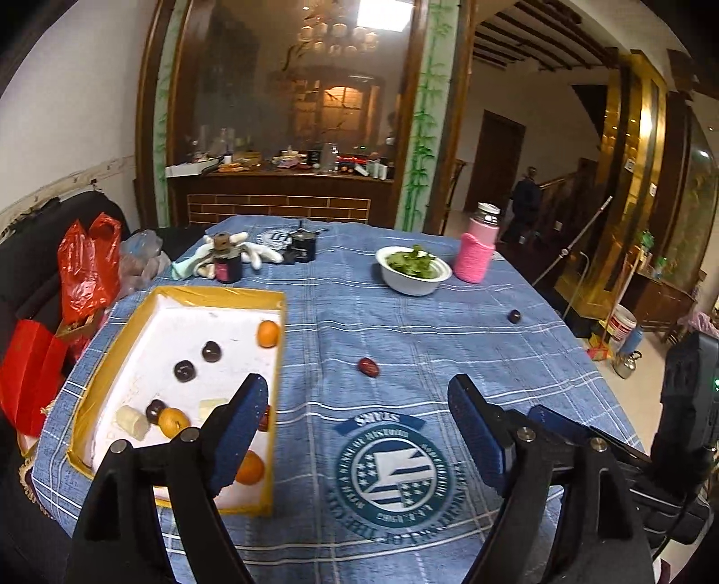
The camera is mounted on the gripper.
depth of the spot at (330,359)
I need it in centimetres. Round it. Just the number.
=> 35
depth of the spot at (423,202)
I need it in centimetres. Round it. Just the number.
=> 148
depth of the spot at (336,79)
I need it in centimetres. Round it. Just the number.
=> 108
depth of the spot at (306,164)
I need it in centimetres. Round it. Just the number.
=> 134
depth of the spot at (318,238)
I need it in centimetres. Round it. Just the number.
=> 70
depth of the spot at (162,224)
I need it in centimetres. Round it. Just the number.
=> 141
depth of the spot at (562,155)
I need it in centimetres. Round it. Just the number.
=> 373
